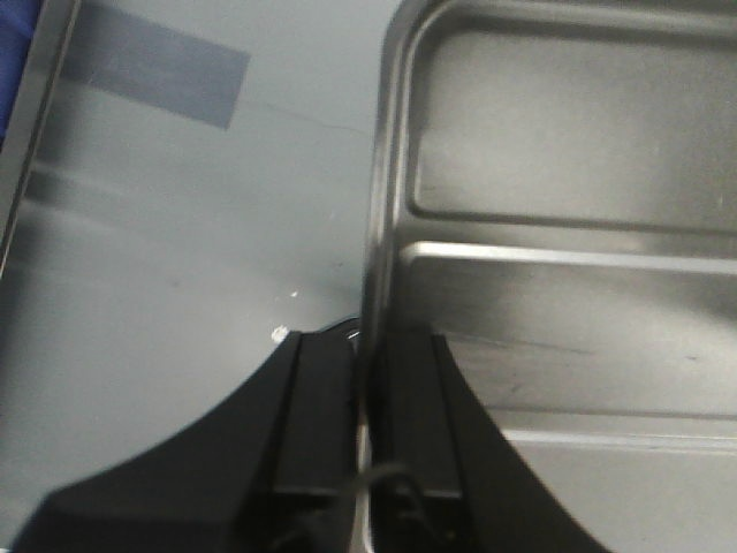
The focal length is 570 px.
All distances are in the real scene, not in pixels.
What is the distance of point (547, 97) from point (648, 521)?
0.110 m

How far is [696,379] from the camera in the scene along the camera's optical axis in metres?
0.142

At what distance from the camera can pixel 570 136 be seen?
0.135 meters

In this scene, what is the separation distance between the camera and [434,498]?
0.068m

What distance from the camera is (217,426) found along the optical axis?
0.075m

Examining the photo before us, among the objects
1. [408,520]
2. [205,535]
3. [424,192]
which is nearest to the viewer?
[205,535]

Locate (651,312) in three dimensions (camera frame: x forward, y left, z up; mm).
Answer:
(139, -70, -15)

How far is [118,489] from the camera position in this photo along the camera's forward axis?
0.057m

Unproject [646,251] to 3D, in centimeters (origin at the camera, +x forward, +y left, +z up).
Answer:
(13.6, -6.8, 0.0)

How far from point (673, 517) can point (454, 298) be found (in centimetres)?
8.3

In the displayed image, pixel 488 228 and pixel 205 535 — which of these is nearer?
pixel 205 535

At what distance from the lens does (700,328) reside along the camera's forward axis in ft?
0.459

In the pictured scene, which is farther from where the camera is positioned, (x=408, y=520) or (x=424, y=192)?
(x=424, y=192)

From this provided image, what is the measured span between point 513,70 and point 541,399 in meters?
0.078

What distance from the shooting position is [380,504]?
78 mm

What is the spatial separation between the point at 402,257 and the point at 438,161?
0.024 metres

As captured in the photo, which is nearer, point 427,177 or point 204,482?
point 204,482

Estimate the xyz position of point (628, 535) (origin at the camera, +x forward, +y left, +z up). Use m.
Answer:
(0.148, -0.069, -0.072)

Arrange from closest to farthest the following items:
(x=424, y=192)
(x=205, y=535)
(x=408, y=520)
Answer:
(x=205, y=535), (x=408, y=520), (x=424, y=192)

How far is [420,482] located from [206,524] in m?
0.028

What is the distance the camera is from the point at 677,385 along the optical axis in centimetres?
14.2

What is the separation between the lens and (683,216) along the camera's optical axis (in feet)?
0.446

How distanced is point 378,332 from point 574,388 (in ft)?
0.191
